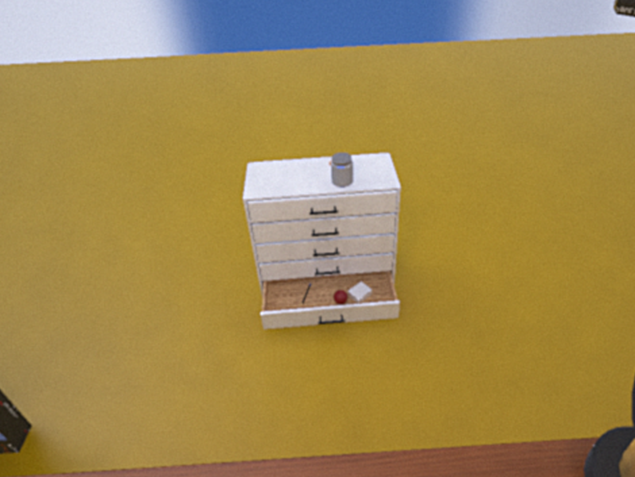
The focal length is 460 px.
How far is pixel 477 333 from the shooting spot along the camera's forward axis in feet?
5.92

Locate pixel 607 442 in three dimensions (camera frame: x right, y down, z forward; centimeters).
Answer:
(32.0, 22.3, 50.5)

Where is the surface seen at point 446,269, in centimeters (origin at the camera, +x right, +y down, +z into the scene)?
(59.0, 13.8, 207.1)

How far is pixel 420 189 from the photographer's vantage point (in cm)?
254.2

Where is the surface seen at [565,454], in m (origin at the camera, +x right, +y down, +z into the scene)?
(0.287, 0.248, 0.533)

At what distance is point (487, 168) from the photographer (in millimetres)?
2667

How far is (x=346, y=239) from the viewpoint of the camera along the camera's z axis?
180.4 cm

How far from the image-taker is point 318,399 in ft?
5.39

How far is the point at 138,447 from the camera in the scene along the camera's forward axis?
1.56 meters

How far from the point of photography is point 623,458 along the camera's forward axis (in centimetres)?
48.0

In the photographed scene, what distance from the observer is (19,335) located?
194.5cm

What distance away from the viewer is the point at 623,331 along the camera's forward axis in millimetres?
1762
